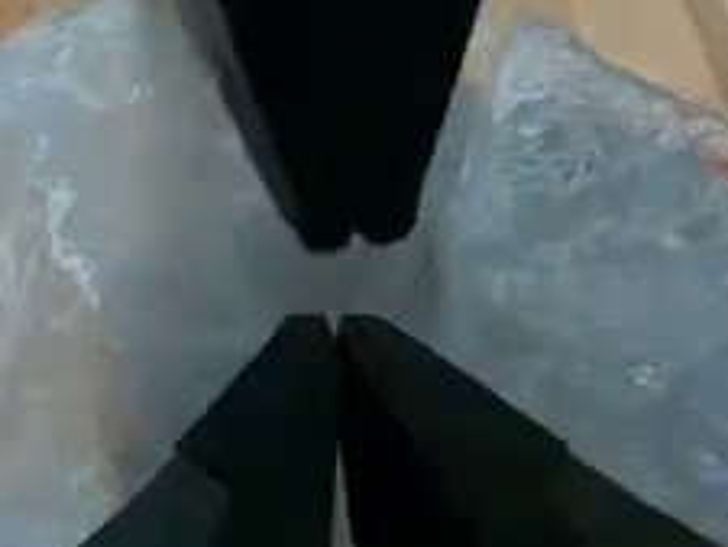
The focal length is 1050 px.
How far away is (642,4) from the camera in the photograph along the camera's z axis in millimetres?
321

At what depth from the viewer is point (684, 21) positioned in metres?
0.32

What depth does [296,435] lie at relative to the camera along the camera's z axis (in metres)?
0.08

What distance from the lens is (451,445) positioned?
0.08 meters

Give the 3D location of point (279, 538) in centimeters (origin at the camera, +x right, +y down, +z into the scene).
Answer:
(-0.5, 1.6, 6.4)

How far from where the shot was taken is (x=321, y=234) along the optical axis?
4.80 inches

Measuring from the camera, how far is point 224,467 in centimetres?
7.2

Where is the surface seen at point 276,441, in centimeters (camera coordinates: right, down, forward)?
(-0.7, 1.2, 7.7)

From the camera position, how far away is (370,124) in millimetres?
115

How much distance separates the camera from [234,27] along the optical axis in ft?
0.33

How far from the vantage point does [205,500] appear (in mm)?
67
